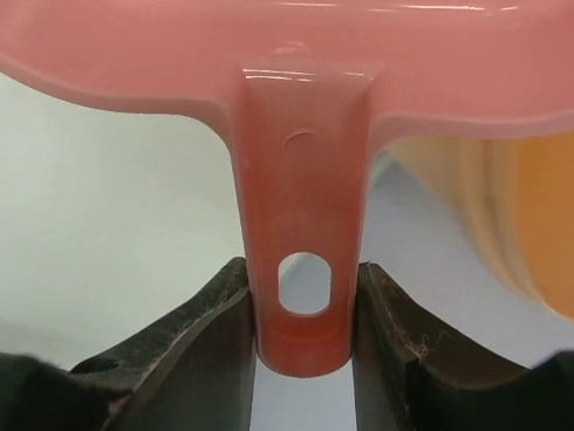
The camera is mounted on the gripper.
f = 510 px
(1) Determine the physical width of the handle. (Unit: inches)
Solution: It's about 1.0 inches across.
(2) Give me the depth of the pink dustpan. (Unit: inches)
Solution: Roughly 4.0 inches.
